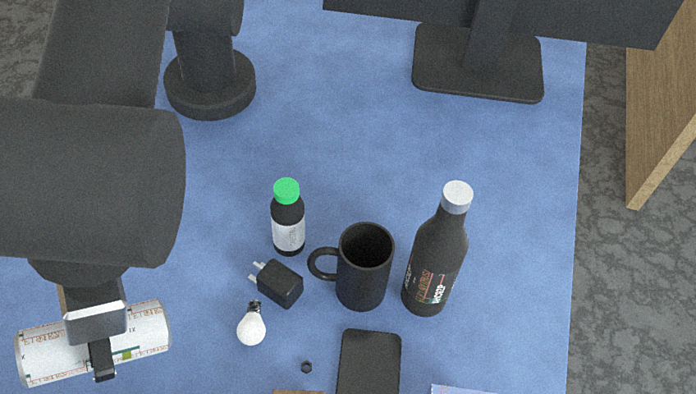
The depth of the monitor located at [519, 52] is 1070 millimetres.
In camera coordinates, the bottle located at [287, 217] has a depth of 753 millimetres.
The distance from the camera to the mug located at [363, 253] is 789 millimetres.
Along the camera's viewing axis, the can located at [64, 360] is 561 millimetres out.
Measured from the camera, the closer of the point at [671, 89] and the point at [505, 29] is the point at [505, 29].
From the lens, the point at [565, 21] is about 969 millimetres away.
Along the camera's viewing axis, the point at [455, 19] is 991 millimetres out.
